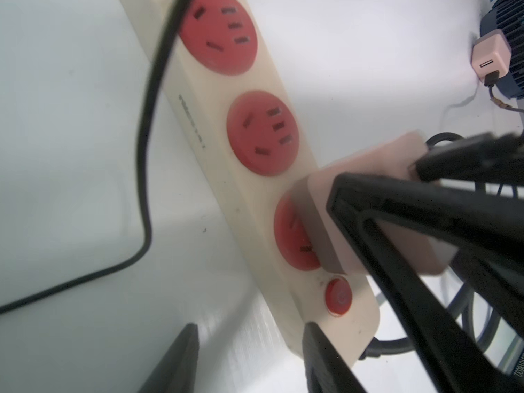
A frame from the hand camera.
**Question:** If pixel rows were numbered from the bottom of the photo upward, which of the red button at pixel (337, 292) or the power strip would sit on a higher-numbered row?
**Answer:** the power strip

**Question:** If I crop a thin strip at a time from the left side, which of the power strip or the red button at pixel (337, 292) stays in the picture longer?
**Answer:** the red button

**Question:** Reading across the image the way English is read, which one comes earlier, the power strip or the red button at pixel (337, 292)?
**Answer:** the power strip

